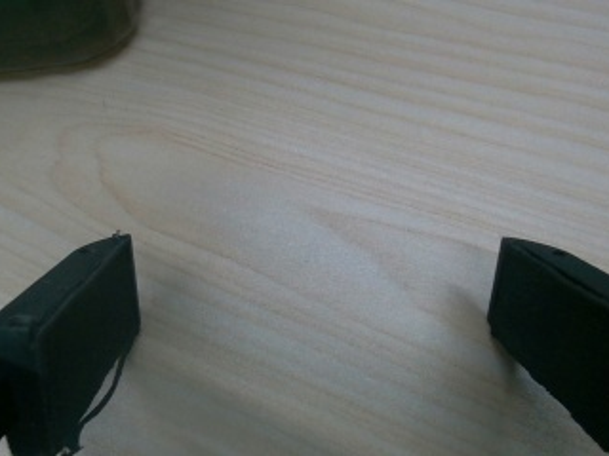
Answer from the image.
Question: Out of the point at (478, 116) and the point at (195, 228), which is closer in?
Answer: The point at (195, 228).

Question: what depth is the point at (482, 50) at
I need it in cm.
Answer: 15.4 centimeters.

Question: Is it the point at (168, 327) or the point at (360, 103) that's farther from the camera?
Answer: The point at (360, 103).

